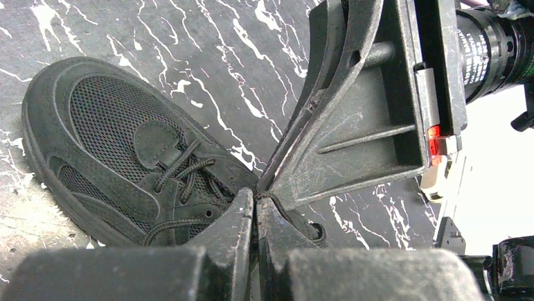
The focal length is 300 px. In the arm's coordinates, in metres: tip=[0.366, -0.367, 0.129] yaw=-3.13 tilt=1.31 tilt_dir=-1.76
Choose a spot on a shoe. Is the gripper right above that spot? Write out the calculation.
Shoe: pixel (143, 179)
Where the gripper would land: (170, 225)
Gap right in the picture ≈ -0.043 m
Gap up in the picture ≈ 0.012 m
Picture right, in the arm's axes = (cos(yaw), sin(yaw)) = (cos(-3.13), sin(-3.13)) = (-1.000, -0.012)
Picture up, in the arm's axes = (-sin(yaw), cos(yaw)) = (0.012, -1.000)
Move = gap right * picture right + gap up * picture up = -0.043 * (-1.000, -0.012) + 0.012 * (0.012, -1.000) = (0.043, -0.011) m
Target = tip + move = (0.366, -0.367) + (0.043, -0.011) = (0.409, -0.378) m
Length of the move = sqrt(0.043^2 + (-0.011)^2) = 0.044 m
Lined up (within 0.02 m)? 0.044 >= 0.02, so no
